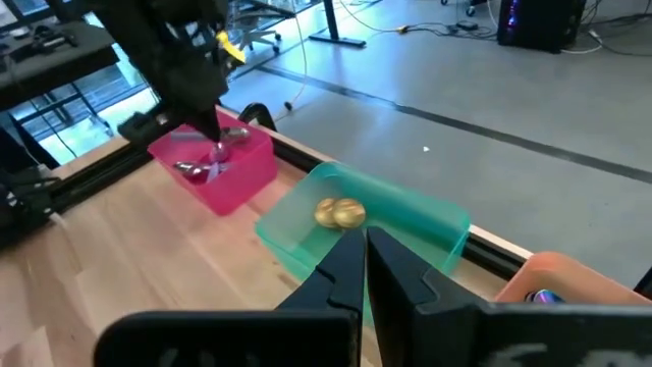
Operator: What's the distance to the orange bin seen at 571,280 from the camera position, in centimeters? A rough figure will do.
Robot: Approximately 25 cm.
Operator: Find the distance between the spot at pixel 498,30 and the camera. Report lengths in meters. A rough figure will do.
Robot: Approximately 2.51 m.
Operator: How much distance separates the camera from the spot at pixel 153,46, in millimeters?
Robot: Approximately 360 mm.
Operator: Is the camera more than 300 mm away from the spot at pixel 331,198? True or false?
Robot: True.
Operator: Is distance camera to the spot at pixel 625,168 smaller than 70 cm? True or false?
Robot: False.
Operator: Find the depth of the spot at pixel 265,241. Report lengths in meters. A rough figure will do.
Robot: Approximately 0.33 m.
